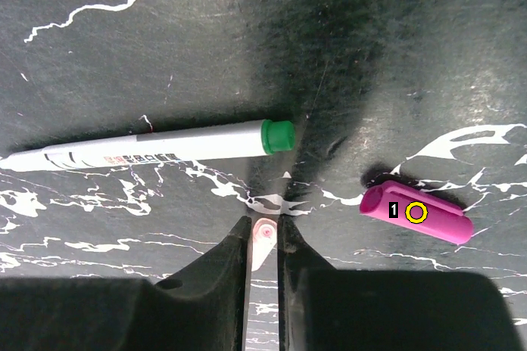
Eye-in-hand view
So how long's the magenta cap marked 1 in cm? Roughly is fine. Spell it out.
four centimetres
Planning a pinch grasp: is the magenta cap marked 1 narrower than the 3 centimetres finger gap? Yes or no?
yes
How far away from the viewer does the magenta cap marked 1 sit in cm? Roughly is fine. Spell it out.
eleven centimetres
